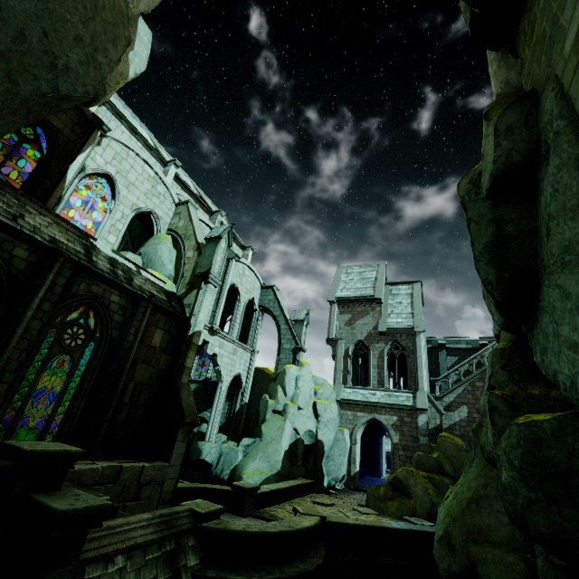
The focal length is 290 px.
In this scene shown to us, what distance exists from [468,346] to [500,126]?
23.4m

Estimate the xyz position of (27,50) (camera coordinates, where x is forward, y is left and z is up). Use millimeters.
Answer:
(6586, 5958, 5444)

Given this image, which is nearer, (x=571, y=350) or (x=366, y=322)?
(x=571, y=350)

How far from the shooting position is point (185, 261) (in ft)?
52.0

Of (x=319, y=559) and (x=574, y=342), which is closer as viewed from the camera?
(x=574, y=342)

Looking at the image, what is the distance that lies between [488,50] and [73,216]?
2994cm

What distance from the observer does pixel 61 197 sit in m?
12.6

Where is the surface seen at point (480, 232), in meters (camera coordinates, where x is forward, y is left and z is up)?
(8.14, -5.38, 1.62)

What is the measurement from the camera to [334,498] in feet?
57.8

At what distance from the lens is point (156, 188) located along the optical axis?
17.6 m

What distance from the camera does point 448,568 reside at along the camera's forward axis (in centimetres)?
826

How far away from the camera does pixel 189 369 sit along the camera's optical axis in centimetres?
1293

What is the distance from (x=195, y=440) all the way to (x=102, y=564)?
1800 cm

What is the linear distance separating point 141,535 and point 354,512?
12.1 m

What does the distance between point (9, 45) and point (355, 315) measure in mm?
27045

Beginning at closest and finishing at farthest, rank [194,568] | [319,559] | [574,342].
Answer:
[574,342], [194,568], [319,559]

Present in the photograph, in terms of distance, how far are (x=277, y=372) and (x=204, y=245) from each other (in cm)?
1253

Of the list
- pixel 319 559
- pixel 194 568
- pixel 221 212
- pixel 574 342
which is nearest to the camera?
pixel 574 342

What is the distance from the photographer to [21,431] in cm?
1009

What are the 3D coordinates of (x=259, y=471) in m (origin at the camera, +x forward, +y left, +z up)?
(17.61, 1.84, -11.09)

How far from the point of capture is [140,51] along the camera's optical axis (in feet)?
41.0

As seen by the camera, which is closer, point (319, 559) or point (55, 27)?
point (55, 27)

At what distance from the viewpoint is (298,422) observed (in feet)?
66.6
